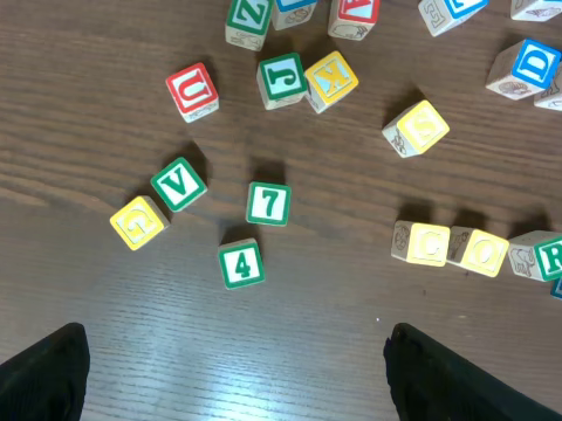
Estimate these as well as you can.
If tape were laid horizontally from the left edge of the picture, which would it reach only using more tape, the blue-edged cube seen at 525,68 or the green cube seen at 178,185?
The blue-edged cube.
Which sideways direction, left or right, would bring the gripper nearer to the yellow cube seen at 139,221 as the camera sees it?
Left.
Which of the blue-edged cube seen at 525,68 or the yellow cube seen at 139,221 sits with a smaller gap to the image's lower border?
The yellow cube.
To tow the yellow cube seen at 139,221 closer to the centre of the photo, which side of it should the rope be tied to, left or right?
Right.
Cutting a strip off one side of this photo to lose the blue-edged cube seen at 525,68 but keep the green cube seen at 178,185, which side should I cut, right or left?
Right.
